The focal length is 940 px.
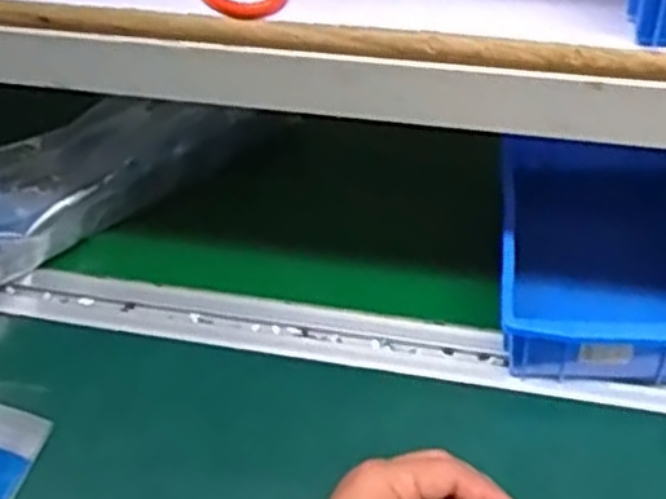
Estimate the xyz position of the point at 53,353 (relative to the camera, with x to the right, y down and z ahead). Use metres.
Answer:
(-0.183, 0.069, 0.629)

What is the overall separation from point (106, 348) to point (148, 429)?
0.075 meters

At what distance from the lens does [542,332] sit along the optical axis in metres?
0.528

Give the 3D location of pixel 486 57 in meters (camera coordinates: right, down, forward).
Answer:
(0.072, -0.089, 0.431)

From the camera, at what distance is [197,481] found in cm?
55.5

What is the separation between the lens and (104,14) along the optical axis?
473 millimetres

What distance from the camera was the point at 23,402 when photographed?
591 mm

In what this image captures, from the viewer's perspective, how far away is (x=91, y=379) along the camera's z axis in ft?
1.982

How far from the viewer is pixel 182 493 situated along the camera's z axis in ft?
1.803

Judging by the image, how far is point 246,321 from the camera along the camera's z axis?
0.630 meters

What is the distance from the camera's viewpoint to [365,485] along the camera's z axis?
0.462 m

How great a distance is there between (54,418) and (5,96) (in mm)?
374

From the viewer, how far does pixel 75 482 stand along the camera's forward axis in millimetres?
555

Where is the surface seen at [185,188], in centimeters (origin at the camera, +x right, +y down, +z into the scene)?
(-10.6, -4.5, 69.3)
